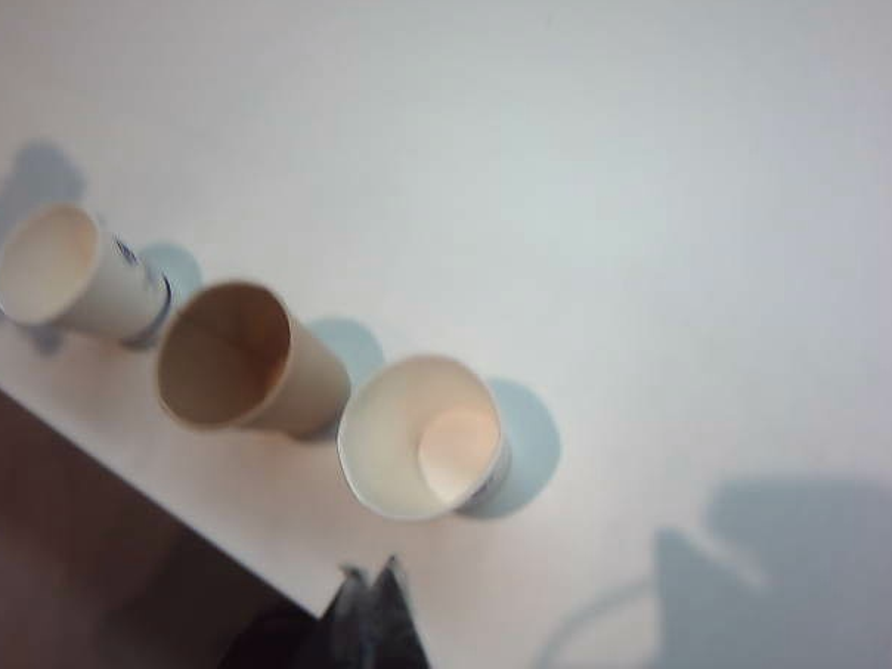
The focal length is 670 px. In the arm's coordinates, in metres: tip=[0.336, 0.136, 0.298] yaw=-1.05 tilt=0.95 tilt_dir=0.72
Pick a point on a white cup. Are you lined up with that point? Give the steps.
White cup: pixel (424, 454)
Going straight down, the gripper lands at: (564, 577)
Error right in the image ~ -0.074 m
Error up in the image ~ 0.062 m
Image right, in the arm's axes = (cos(yaw), sin(yaw)) = (cos(-1.05), sin(-1.05)) = (0.498, -0.867)
Image up, in the arm's axes = (-sin(yaw), cos(yaw)) = (0.867, 0.498)
Move = error right * image right + error up * image up = -0.074 * (0.498, -0.867) + 0.062 * (0.867, 0.498) = (0.017, 0.095) m
New position = tip + move = (0.336, 0.136) + (0.017, 0.095) = (0.353, 0.231) m
Distance to move = sqrt(0.017**2 + 0.095**2) = 0.097 m
Lined up (within 0.02 m)? 0.097 >= 0.02, so no
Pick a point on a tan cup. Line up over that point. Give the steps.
Tan cup: pixel (241, 362)
Going straight down, the gripper lands at: (564, 577)
Error right in the image ~ -0.172 m
Error up in the image ~ 0.109 m
Image right, in the arm's axes = (cos(yaw), sin(yaw)) = (cos(-1.05), sin(-1.05)) = (0.498, -0.867)
Image up, in the arm's axes = (-sin(yaw), cos(yaw)) = (0.867, 0.498)
Move = error right * image right + error up * image up = -0.172 * (0.498, -0.867) + 0.109 * (0.867, 0.498) = (0.009, 0.203) m
New position = tip + move = (0.336, 0.136) + (0.009, 0.203) = (0.345, 0.339) m
Distance to move = sqrt(0.009**2 + 0.203**2) = 0.203 m
Already lined up (within 0.02 m)? 0.203 >= 0.02, so no
